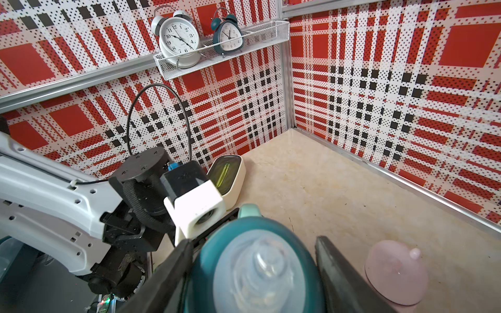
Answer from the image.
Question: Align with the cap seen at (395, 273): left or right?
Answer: Right

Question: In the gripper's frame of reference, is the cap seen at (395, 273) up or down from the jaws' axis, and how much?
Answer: Down 5.6in

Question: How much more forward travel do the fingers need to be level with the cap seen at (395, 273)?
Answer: 3.0in

